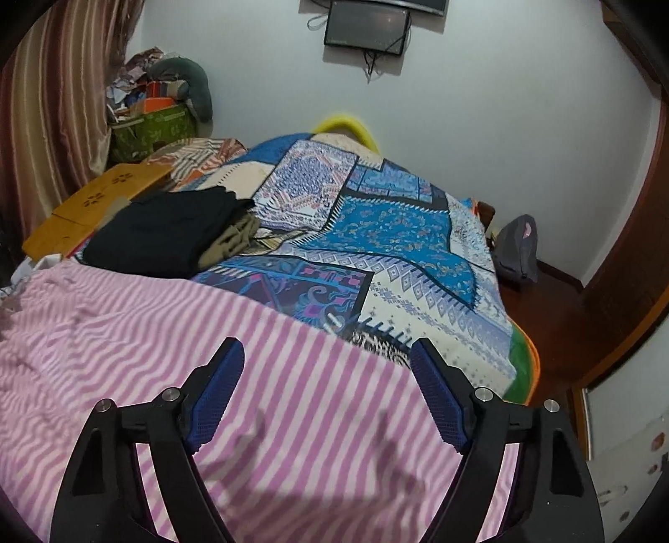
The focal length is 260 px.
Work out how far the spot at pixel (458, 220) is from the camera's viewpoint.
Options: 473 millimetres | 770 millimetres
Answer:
473 millimetres
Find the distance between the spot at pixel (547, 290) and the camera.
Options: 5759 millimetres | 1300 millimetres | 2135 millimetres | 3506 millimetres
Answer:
1300 millimetres
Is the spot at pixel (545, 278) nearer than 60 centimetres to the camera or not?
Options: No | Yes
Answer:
No
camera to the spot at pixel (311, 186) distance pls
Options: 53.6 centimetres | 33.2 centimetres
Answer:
53.6 centimetres
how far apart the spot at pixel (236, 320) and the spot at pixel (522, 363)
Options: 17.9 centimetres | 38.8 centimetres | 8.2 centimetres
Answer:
38.8 centimetres
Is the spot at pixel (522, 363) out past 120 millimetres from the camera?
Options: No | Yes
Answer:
Yes
